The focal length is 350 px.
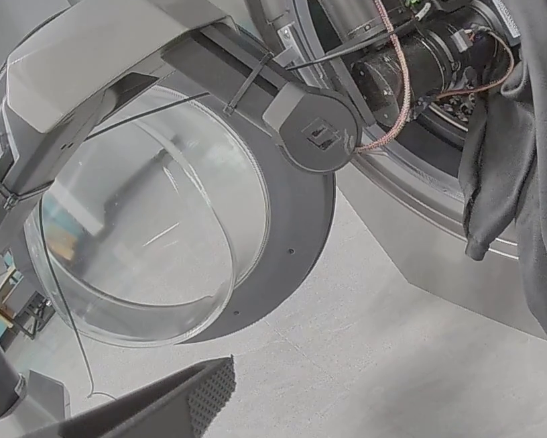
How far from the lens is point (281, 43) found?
35.5 centimetres

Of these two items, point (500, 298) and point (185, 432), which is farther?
point (500, 298)

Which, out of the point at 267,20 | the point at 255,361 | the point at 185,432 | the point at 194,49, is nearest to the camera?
the point at 185,432

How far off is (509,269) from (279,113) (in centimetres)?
31.5

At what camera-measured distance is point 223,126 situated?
0.370 m

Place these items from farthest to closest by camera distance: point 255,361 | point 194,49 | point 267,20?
point 255,361, point 267,20, point 194,49

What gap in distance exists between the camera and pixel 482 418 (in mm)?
412

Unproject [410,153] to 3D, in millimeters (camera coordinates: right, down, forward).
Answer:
(141, -68, 340)

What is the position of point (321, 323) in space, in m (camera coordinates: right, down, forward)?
(0.100, 0.237, 0.779)

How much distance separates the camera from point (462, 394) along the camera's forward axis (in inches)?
18.07

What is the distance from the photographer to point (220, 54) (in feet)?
0.719

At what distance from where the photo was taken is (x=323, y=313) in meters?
0.797

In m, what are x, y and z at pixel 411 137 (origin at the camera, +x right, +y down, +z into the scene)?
(0.146, -0.088, 0.349)

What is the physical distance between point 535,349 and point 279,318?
1.992 feet

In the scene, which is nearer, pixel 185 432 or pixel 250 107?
pixel 185 432

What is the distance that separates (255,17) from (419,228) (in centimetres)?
32.3

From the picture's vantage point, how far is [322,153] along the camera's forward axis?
0.794 ft

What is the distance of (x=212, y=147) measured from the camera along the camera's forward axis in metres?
0.379

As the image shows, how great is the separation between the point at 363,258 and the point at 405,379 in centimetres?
33.9

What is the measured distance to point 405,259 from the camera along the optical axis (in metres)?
0.559

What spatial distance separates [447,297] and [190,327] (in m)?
0.431

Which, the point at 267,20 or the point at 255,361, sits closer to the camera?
the point at 267,20

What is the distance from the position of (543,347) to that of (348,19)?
0.523 meters
